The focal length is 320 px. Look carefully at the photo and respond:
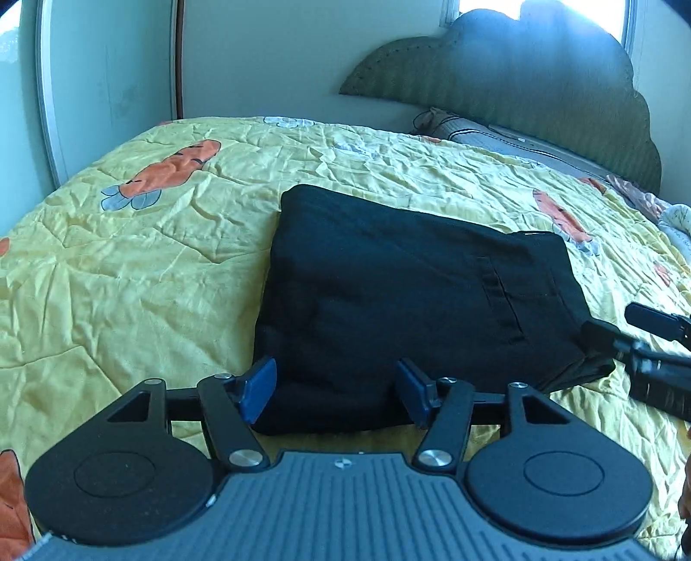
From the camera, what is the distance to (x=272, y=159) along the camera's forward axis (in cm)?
40.8

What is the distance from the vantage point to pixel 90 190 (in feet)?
0.969

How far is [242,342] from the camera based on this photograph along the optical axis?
0.612 feet

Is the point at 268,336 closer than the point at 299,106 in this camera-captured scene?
Yes

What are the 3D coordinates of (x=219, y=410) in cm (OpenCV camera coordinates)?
(-3.3, 3.3, 7.9)

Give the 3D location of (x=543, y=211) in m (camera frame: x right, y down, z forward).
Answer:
(0.317, -0.123, 0.425)

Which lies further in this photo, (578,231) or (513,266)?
(578,231)

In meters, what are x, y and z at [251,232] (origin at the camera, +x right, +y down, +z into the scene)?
(-0.079, -0.050, 0.271)

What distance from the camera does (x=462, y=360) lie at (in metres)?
0.169

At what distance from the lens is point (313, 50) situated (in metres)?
1.026

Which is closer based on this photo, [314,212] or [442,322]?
[442,322]

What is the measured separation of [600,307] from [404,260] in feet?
0.772

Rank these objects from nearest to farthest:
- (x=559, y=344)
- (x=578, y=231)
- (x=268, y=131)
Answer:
(x=559, y=344) < (x=578, y=231) < (x=268, y=131)

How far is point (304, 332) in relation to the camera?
0.569ft

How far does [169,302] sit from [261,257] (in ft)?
0.268

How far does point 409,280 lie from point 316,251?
6.6 cm

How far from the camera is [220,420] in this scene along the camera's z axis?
0.243ft

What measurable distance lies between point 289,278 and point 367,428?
0.098 meters

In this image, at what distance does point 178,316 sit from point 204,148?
13.07 inches

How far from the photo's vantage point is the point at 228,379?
0.106 m

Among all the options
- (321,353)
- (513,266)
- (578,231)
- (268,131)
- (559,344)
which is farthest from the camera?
(268,131)

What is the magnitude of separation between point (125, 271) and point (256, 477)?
227 mm

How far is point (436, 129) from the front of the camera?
41.12 inches
